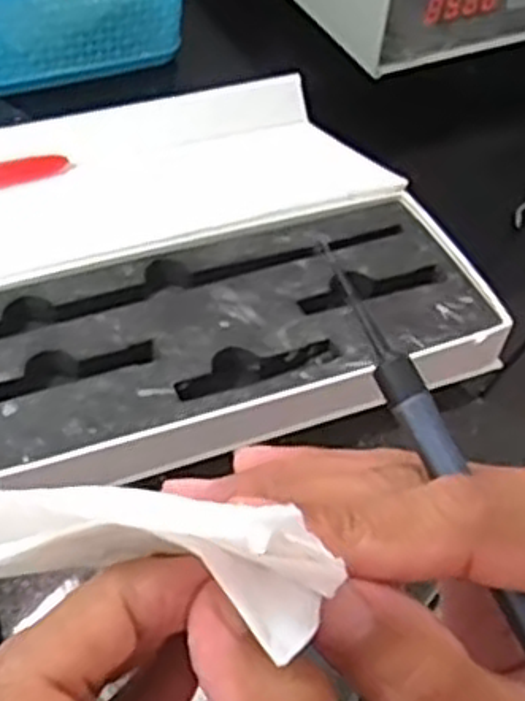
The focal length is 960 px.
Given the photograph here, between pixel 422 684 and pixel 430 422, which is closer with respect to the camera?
pixel 422 684

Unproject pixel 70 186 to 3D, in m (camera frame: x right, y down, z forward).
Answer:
(-0.087, -0.074, 0.436)

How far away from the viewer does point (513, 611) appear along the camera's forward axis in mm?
191

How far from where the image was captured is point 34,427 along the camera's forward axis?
316 mm

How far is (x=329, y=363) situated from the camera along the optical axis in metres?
0.36

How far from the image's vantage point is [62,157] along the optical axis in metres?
0.44

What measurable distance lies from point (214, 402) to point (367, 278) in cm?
9.2

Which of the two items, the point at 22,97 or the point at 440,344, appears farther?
the point at 22,97

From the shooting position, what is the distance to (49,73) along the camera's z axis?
51.1 cm

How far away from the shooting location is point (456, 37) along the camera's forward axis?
53.3 cm

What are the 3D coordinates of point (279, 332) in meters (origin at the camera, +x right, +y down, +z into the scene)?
(0.006, -0.007, 0.362)

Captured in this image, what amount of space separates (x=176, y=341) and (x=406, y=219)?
12.5 cm

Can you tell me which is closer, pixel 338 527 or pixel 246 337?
pixel 338 527

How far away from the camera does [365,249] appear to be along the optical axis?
39.7 cm

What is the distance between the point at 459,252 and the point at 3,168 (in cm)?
20.0

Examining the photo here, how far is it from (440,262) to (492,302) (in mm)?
29

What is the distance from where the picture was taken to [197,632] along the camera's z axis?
17.0 centimetres

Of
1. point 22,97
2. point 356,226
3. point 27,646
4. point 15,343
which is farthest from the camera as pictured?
point 22,97

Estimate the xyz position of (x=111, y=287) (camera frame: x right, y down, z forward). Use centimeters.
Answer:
(-5.8, -2.4, 36.8)

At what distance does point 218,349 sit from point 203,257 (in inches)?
1.99

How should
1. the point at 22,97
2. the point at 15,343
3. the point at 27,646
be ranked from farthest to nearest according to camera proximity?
1. the point at 22,97
2. the point at 15,343
3. the point at 27,646

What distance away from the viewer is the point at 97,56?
0.52 m
